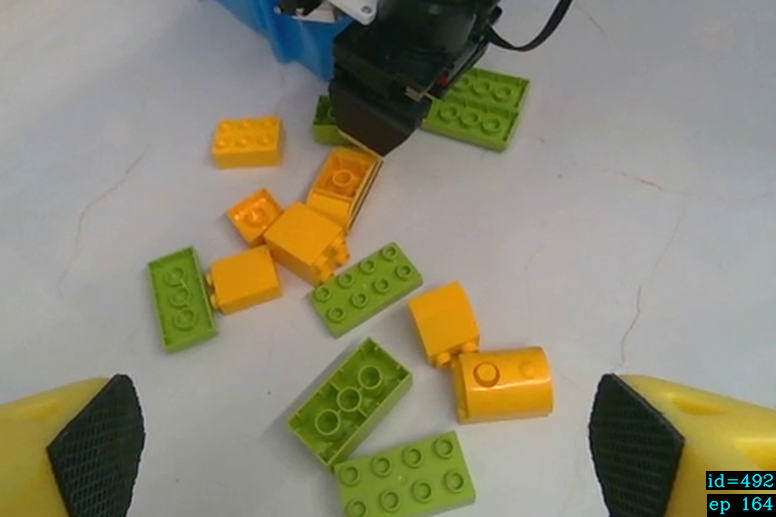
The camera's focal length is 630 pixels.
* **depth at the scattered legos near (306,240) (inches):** 14.8
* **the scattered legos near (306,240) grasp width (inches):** 2.0
